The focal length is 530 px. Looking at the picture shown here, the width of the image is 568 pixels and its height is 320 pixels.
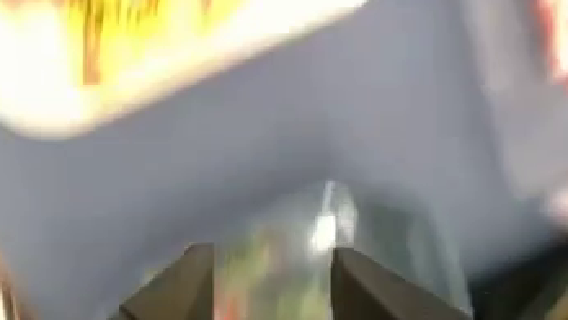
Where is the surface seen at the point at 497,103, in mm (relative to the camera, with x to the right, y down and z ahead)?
(107, -29, 283)

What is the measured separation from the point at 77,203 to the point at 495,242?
0.224 metres

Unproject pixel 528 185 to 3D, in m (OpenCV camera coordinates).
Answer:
(0.130, 0.014, 0.300)

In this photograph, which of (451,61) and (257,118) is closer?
(257,118)

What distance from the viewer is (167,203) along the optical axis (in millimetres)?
248

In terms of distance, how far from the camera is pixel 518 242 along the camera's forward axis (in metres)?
0.310

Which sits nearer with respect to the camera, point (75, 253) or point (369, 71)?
point (75, 253)

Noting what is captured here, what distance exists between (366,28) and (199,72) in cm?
8.2

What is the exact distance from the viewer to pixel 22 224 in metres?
0.230

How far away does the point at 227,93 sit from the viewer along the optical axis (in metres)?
0.244

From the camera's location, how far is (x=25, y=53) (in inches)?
6.19

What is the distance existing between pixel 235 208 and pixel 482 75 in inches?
5.53

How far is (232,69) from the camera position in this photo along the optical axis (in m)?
0.242

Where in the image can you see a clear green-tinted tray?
(289, 291)

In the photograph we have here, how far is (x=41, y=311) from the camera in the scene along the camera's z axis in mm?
243

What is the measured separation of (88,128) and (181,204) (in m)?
0.056

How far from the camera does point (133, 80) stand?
160 mm
